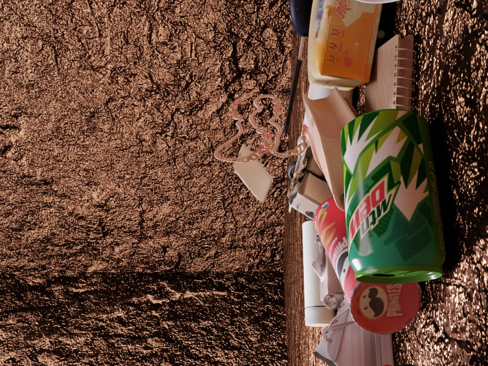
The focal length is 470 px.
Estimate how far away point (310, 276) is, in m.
0.996
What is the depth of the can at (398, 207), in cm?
42.2
